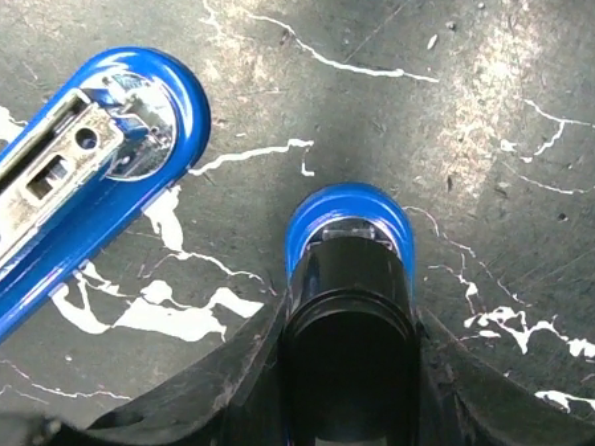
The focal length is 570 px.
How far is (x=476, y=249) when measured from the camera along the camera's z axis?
0.168m

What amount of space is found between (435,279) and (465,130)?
45 millimetres

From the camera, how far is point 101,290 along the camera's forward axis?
17.7 centimetres

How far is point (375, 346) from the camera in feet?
0.374

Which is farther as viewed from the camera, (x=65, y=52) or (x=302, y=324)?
(x=65, y=52)

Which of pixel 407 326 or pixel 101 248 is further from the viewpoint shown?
pixel 101 248

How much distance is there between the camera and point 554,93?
6.17 inches

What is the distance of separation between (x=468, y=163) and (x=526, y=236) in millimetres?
29

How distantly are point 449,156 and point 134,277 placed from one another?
3.92 inches

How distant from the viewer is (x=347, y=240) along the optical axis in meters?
0.138

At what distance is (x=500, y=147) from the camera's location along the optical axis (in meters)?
0.161

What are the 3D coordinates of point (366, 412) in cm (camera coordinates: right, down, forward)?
(1.5, 4.0, 11.9)

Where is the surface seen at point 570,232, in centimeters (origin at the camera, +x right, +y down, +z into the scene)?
(8.2, 0.3, 16.5)

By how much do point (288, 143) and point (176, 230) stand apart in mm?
42

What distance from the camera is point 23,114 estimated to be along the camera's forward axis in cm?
16.7

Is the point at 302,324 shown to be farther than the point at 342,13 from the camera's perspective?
No

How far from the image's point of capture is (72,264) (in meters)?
0.172
